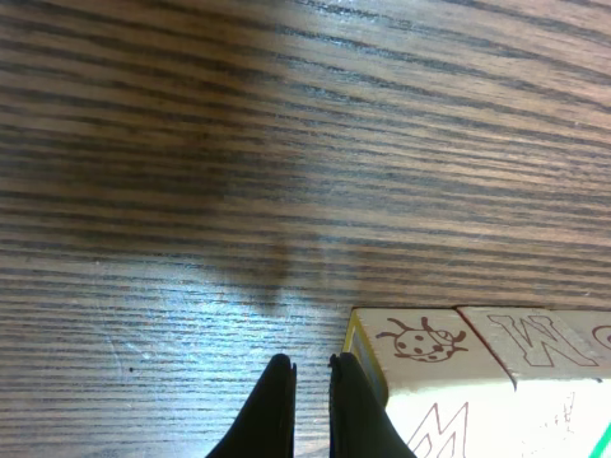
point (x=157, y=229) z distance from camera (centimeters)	9.2
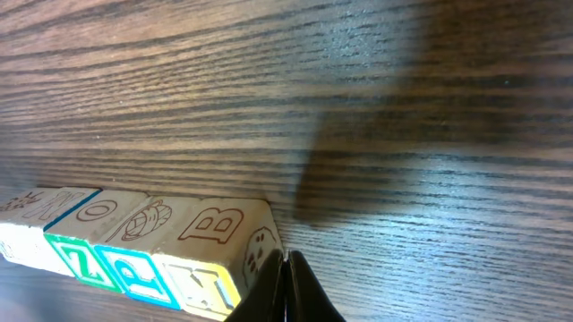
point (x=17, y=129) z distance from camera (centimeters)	14.0
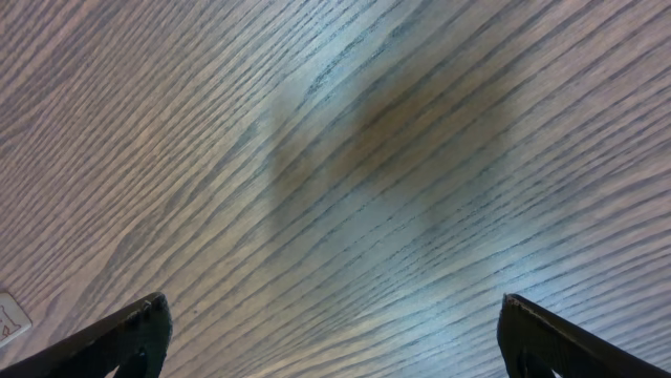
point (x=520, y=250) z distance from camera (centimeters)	16.8
